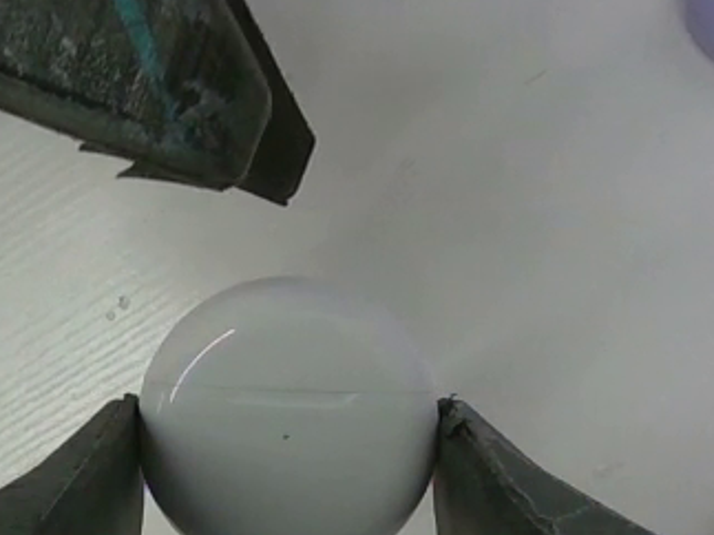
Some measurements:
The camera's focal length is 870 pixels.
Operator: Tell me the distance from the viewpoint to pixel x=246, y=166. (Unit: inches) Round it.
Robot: 4 inches
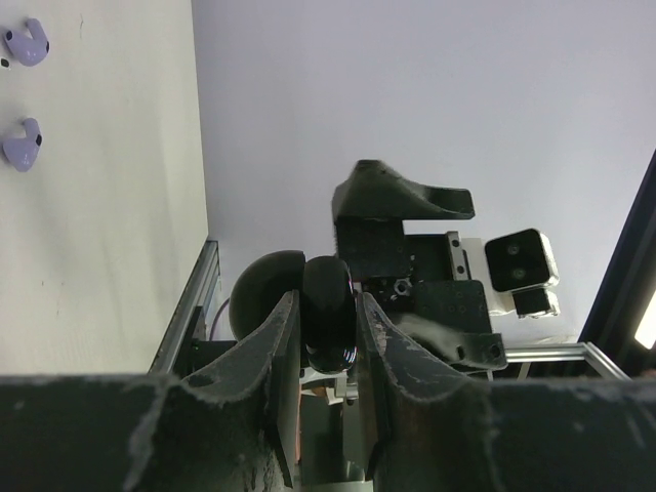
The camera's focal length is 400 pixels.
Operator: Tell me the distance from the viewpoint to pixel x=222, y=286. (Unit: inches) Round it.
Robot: 34 inches
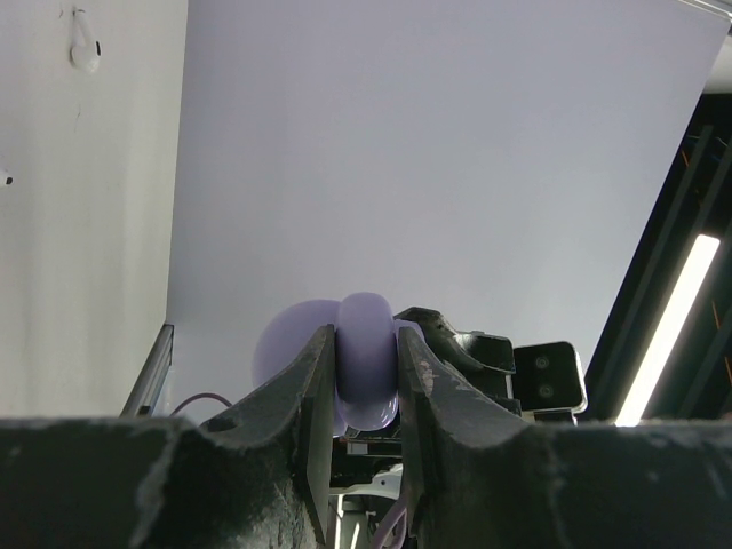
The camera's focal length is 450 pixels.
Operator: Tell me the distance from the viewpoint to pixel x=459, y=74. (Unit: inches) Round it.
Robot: 29 inches
